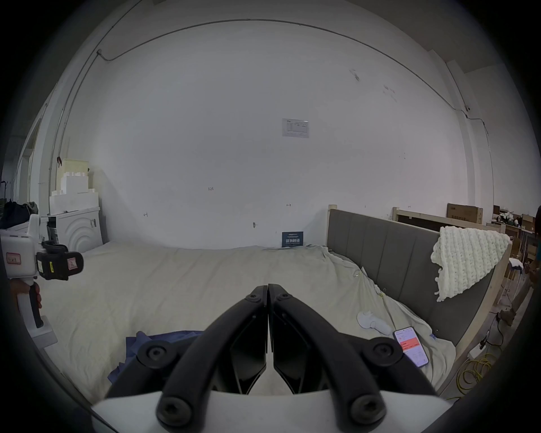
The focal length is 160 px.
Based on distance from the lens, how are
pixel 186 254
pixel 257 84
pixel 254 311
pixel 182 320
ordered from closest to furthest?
pixel 254 311, pixel 182 320, pixel 186 254, pixel 257 84

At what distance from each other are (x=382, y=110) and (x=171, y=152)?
7.036ft

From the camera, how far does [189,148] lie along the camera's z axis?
1118 millimetres

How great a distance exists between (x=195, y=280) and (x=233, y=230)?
23.57 inches

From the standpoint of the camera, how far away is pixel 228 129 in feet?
3.706

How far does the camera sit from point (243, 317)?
0.067 metres

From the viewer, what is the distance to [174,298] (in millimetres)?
521

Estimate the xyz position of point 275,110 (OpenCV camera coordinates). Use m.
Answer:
(0.038, -0.883, 1.139)

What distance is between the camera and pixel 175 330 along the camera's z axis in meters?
0.365

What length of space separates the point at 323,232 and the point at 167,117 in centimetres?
172.1

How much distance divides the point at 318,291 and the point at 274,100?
1.402m

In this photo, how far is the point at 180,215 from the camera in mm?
1180

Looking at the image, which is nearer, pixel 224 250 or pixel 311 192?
pixel 224 250

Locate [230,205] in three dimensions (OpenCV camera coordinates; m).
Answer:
(-0.309, -0.090, 1.213)

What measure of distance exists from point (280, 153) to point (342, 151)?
0.557 metres

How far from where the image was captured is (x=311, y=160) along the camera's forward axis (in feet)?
4.020

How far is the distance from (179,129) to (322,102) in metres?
1.276

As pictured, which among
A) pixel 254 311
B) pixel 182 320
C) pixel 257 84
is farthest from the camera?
pixel 257 84

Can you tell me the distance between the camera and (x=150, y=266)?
746 mm

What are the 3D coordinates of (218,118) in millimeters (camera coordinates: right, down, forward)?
(-431, -808, 1106)

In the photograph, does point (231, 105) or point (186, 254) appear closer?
point (186, 254)

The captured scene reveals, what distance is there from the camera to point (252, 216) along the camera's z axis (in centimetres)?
124.1
